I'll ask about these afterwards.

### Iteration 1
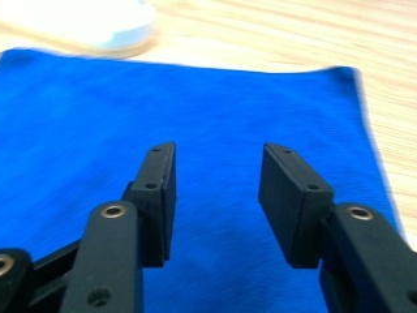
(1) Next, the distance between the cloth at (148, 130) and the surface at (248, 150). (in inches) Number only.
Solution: 2.8
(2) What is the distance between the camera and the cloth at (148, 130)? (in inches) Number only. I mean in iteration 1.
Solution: 7.8

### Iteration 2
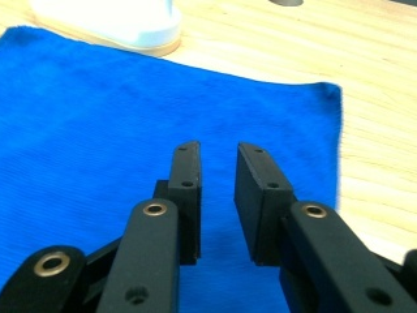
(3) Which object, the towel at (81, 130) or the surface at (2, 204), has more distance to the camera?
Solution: towel at (81, 130)
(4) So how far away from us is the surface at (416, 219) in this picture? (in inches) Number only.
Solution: 6.7
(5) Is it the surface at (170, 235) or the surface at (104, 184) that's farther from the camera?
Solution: surface at (104, 184)

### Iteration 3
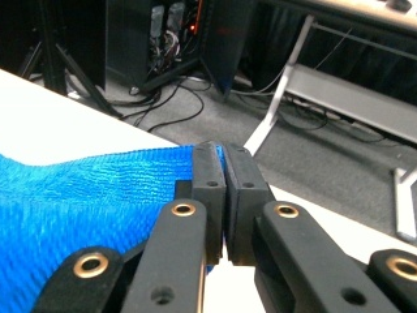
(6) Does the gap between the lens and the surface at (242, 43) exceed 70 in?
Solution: No.
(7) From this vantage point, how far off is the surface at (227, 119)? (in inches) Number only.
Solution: 63.8
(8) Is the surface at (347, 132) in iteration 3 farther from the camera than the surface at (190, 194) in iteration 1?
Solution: Yes.
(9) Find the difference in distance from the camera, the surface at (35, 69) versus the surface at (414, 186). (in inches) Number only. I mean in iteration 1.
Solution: 2.0
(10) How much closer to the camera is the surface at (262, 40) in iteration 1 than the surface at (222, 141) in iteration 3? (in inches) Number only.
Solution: 46.1
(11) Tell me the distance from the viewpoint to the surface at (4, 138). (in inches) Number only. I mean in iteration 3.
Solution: 13.1
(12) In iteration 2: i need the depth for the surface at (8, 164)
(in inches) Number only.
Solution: 6.7
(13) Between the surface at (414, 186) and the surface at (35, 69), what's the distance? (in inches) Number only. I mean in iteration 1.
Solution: 11.6
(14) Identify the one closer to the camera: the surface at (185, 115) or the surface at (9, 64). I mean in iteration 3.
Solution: surface at (9, 64)
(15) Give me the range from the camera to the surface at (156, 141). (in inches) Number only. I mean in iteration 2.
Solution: 7.5
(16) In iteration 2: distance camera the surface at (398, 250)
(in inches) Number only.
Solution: 6.2
